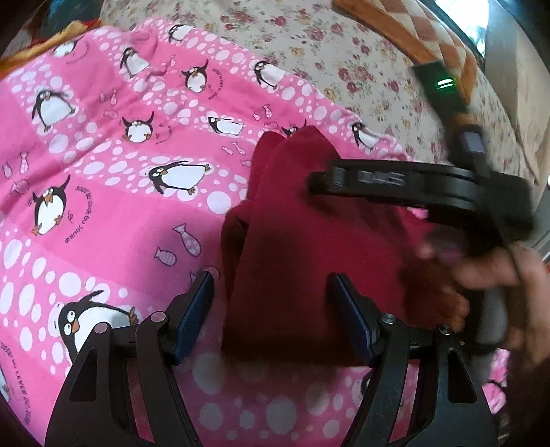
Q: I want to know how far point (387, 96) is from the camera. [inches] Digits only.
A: 12.2
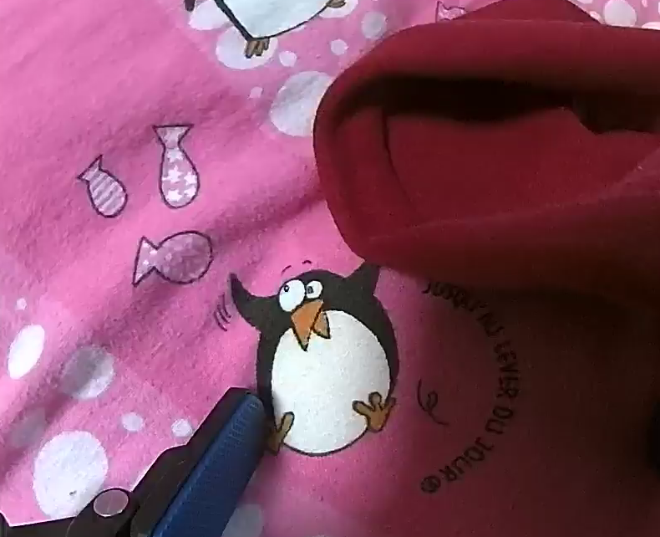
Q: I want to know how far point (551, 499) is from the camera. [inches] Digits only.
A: 3.4
